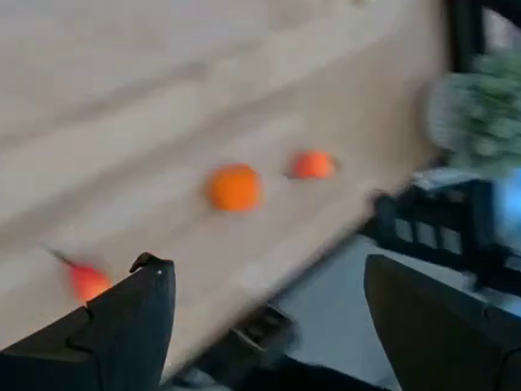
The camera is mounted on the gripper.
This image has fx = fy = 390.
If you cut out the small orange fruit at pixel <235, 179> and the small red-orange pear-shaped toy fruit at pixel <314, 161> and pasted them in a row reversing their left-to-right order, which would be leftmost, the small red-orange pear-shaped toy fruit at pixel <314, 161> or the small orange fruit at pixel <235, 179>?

the small red-orange pear-shaped toy fruit

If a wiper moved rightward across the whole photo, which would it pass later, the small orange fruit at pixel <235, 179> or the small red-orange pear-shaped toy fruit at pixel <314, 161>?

the small red-orange pear-shaped toy fruit

